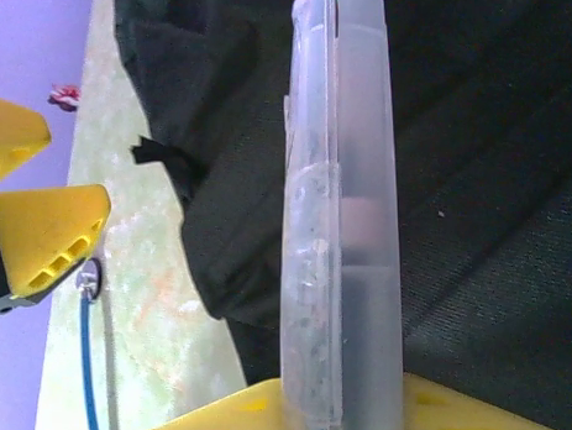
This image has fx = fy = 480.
In camera coordinates, the translucent plastic case @ 339,187 has a depth of 7.2 cm.
Seen from the camera, the spot at pixel 24,229 lies further off than the spot at pixel 383,388 by about 18.8 cm.
Between the spot at pixel 545,234 and the spot at pixel 159,372, the one more in the foreground is the spot at pixel 545,234.
The spot at pixel 67,234 sits 24.9 cm from the camera.
